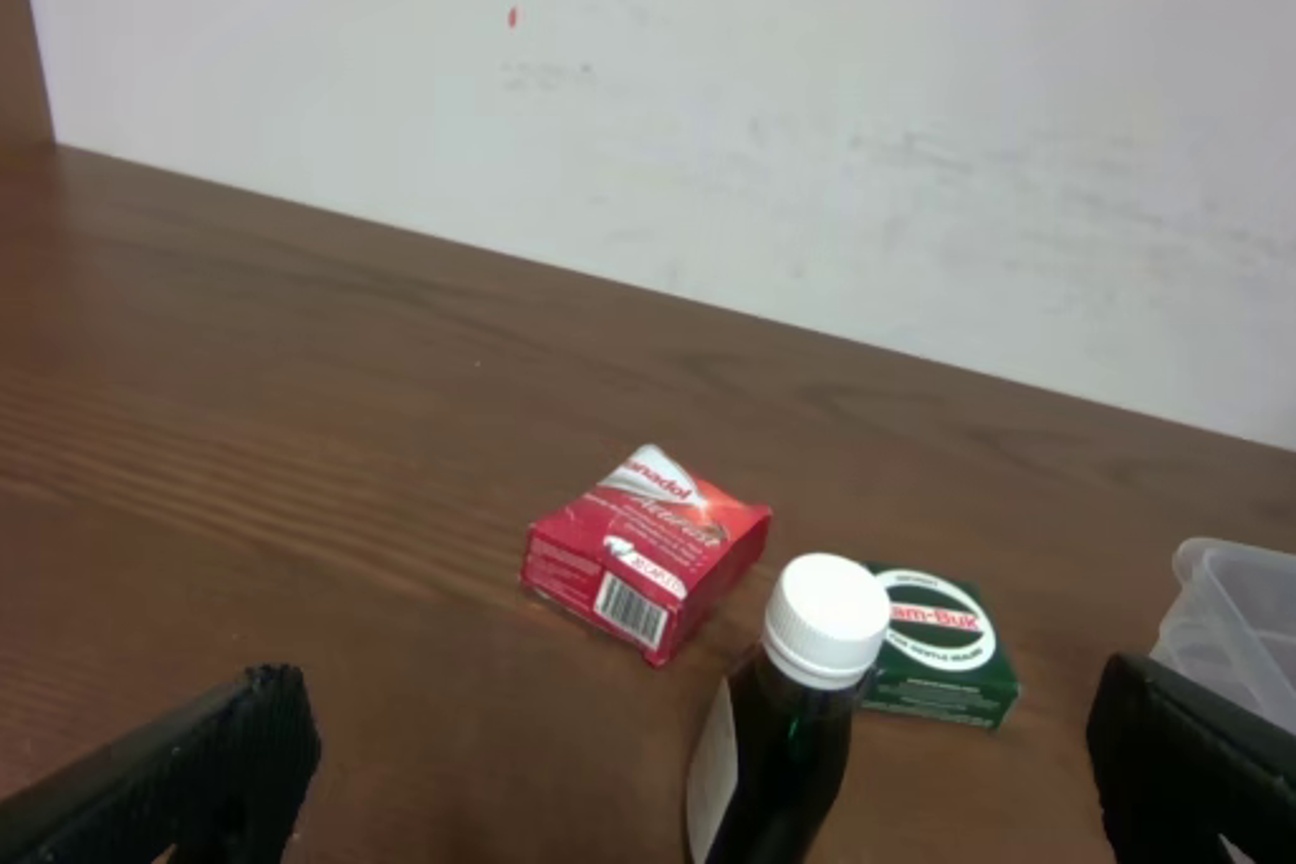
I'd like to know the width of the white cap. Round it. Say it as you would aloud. Three centimetres
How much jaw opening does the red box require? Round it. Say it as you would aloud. Seven centimetres
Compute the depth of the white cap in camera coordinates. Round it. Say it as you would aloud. Twenty centimetres
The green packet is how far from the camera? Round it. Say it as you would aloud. Thirty-two centimetres
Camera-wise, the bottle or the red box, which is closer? The bottle
